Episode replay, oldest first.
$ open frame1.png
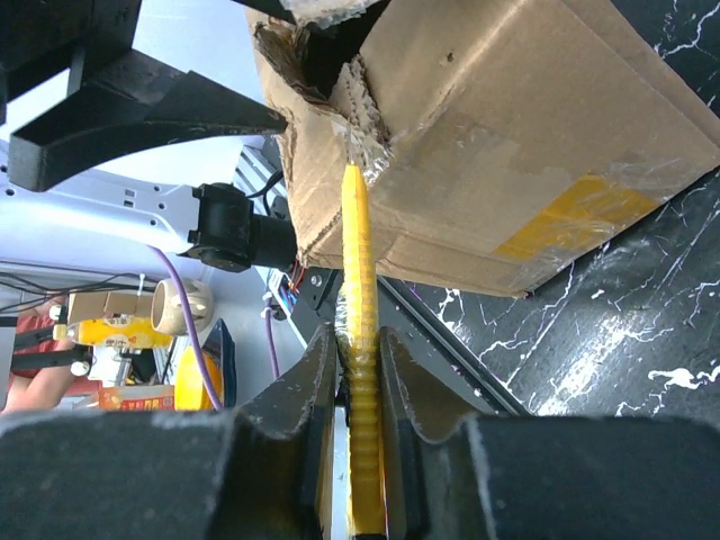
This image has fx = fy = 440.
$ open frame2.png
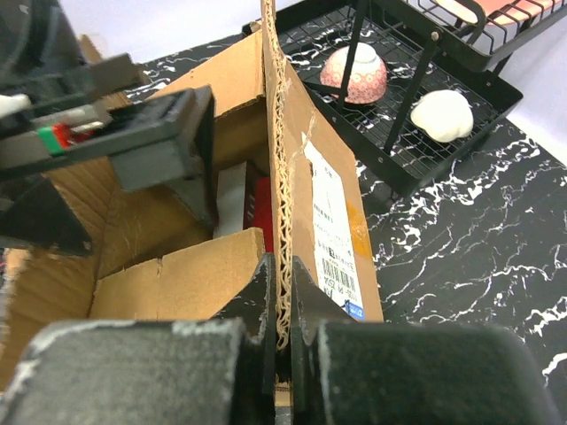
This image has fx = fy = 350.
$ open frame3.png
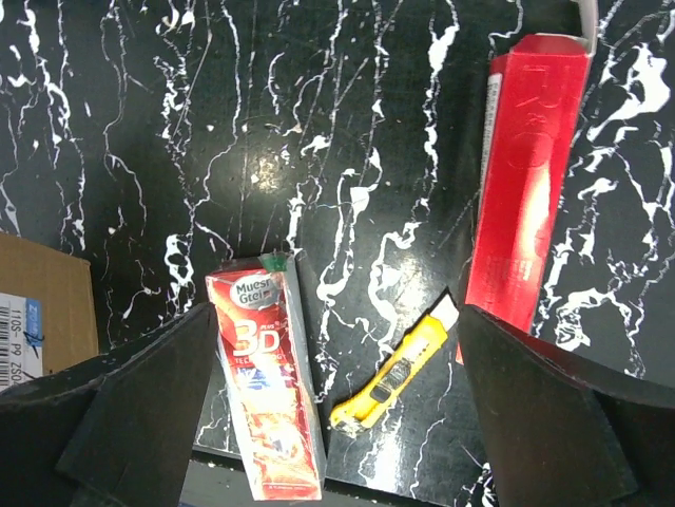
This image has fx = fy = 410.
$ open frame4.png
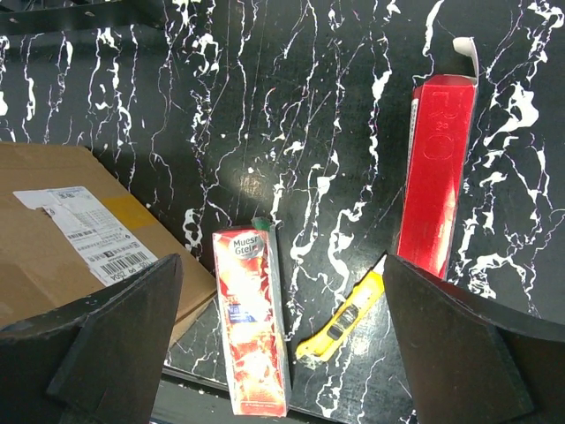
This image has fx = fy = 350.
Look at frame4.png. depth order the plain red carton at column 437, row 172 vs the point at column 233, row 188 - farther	point at column 233, row 188
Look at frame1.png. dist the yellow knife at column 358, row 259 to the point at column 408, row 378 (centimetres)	4.5
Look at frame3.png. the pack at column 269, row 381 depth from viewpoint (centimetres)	30.8
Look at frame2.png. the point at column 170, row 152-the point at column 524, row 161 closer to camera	point at column 170, row 152
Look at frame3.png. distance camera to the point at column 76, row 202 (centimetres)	34.1
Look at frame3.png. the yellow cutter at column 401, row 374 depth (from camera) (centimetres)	31.8
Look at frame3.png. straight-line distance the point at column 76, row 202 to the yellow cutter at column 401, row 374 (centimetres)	30.0
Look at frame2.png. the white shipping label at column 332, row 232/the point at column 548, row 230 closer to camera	white shipping label at column 332, row 232
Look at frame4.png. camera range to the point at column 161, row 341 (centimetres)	12.2
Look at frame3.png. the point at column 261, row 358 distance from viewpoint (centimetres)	30.3
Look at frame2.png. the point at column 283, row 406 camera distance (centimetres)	11.4
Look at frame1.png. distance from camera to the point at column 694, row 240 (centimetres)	23.5
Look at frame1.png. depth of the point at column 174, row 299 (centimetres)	71.5
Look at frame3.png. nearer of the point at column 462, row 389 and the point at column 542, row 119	point at column 542, row 119
